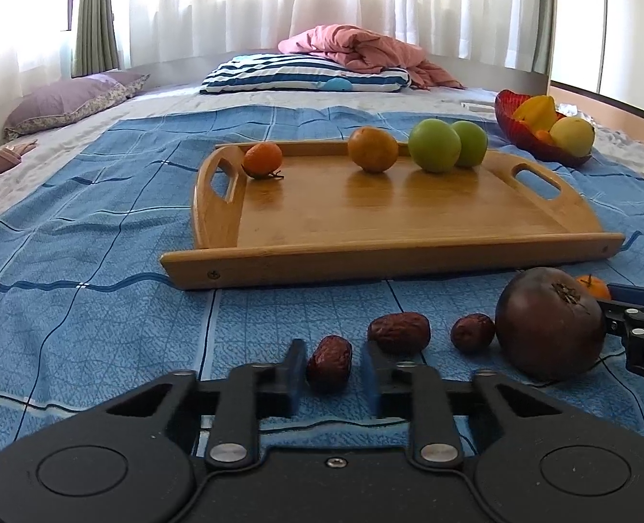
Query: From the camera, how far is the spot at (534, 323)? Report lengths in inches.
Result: 6in
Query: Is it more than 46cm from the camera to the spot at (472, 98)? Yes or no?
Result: yes
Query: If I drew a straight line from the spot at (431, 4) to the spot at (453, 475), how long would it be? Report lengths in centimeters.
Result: 193cm
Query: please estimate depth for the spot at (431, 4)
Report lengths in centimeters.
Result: 137cm
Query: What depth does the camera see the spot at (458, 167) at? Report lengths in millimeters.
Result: 410mm
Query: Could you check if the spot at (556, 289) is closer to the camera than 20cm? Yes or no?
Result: yes
